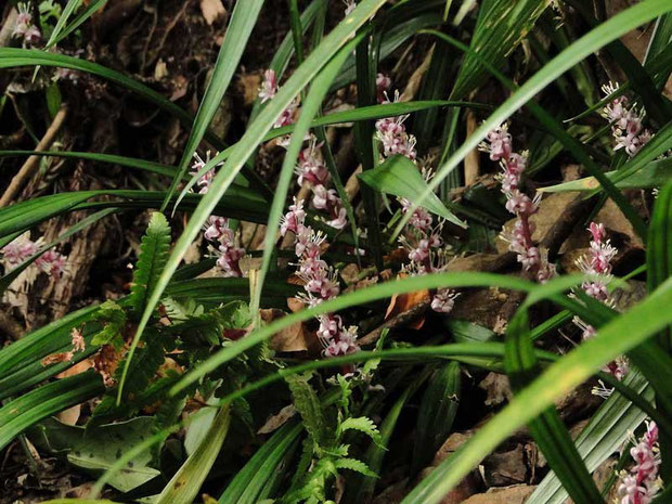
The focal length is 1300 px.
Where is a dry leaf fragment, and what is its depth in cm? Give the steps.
Position in the image: (406, 305)
Endpoints: (385, 314), (428, 296)
Size in the image = √((428 - 385)² + (314 - 296)²) = 47 px
Actual size ≈ 2.3 cm
Distance = focal length · actual size / size in the image = 1300 · 2.3 / 47 = 63.6 cm
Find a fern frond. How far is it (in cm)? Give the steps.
Position in the image: (150, 260)
Endpoints: (136, 312), (163, 215)
Size in the image = √((163 - 136)² + (312 - 215)²) = 101 px
Actual size ≈ 4.3 cm
Distance = focal length · actual size / size in the image = 1300 · 4.3 / 101 = 55.3 cm
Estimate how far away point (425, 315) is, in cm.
65.1
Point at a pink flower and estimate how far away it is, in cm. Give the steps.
Position in the image: (625, 123)
Endpoints: (608, 84), (637, 152)
Size in the image = √((637 - 608)² + (152 - 84)²) = 74 px
Actual size ≈ 3.4 cm
Distance = focal length · actual size / size in the image = 1300 · 3.4 / 74 = 59.7 cm
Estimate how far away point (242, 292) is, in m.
0.645
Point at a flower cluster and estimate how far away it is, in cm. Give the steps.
Position in the image: (420, 219)
Endpoints: (378, 74), (443, 312)
Size in the image = √((443 - 378)² + (312 - 74)²) = 247 px
Actual size ≈ 11.8 cm
Distance = focal length · actual size / size in the image = 1300 · 11.8 / 247 = 62.1 cm
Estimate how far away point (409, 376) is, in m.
0.645
